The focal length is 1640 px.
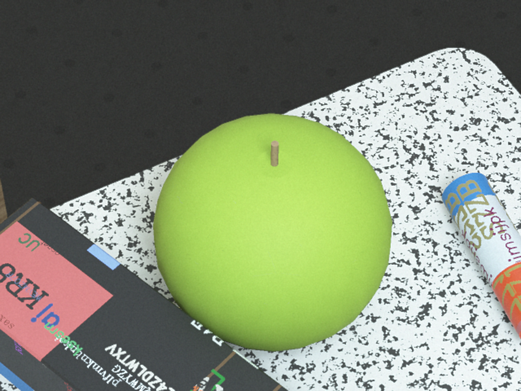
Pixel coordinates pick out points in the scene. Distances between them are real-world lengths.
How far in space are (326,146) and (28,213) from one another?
10.7cm

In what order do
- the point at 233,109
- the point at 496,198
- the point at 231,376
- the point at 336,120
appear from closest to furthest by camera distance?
the point at 231,376 → the point at 496,198 → the point at 336,120 → the point at 233,109

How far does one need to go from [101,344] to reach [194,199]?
0.056 metres

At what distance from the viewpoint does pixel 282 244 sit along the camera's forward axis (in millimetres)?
521

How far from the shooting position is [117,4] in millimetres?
1619

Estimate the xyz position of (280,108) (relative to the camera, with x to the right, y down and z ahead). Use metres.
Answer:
(0.019, -0.081, 1.538)

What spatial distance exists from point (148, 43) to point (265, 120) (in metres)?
1.051

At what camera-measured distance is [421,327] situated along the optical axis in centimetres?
58.3

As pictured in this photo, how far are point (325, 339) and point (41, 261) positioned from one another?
0.104 metres

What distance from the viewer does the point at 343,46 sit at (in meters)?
1.587

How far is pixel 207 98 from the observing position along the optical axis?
5.071ft

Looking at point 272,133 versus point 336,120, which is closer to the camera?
point 272,133

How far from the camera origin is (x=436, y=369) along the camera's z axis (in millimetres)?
572

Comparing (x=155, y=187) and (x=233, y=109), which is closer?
(x=155, y=187)

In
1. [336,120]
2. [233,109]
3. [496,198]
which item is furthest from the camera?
[233,109]

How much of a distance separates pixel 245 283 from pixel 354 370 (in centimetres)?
6.8

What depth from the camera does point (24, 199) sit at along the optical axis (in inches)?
57.88

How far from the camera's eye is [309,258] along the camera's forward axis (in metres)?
0.523

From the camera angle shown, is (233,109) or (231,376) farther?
(233,109)

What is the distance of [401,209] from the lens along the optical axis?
2.016 ft

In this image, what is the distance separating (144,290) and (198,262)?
0.028 metres

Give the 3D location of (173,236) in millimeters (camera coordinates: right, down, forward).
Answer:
(-28, 13, 537)

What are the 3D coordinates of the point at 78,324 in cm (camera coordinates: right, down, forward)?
(-6.0, 4.2, 53.9)
